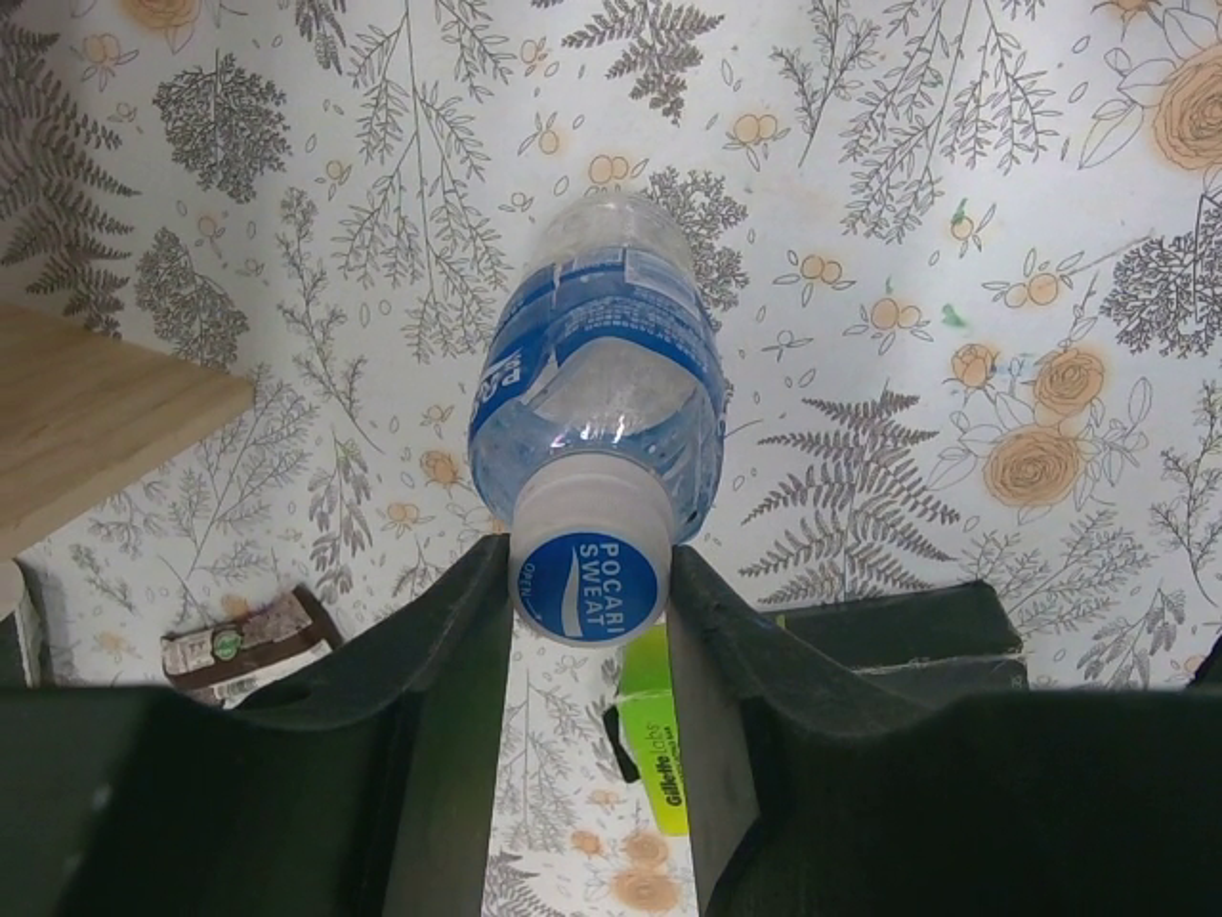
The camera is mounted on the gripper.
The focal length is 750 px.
1. Before I do anything, I need to know how wide the blue-topped white cap seen at 592,533 is.
[1] 0.05 m
[2] 0.09 m
[3] 0.15 m
[4] 0.03 m
[4] 0.03 m
2. What is the distance between the camera and the blue-topped white cap seen at 592,533?
[1] 0.13 m
[2] 0.08 m
[1] 0.13 m
3. The blue label seen at 587,583 less wide than 0.01 m?
[1] No
[2] Yes
[1] No
4. Based on this photo, what's the distance between the bottle seen at 596,440 and the blue label seen at 587,583?
[1] 0.15 m
[2] 0.07 m
[3] 0.03 m
[3] 0.03 m
